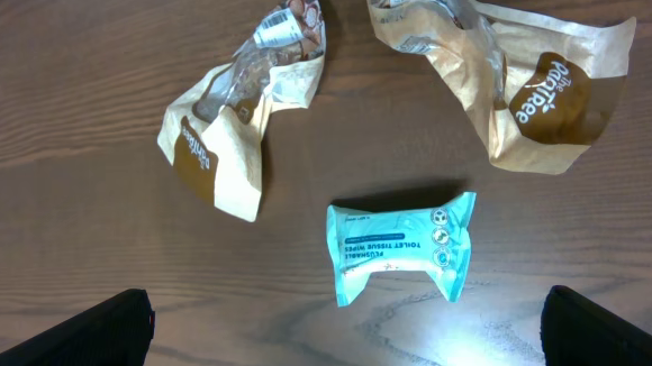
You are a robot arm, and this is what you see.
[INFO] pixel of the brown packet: (227, 137)
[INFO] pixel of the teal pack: (400, 249)
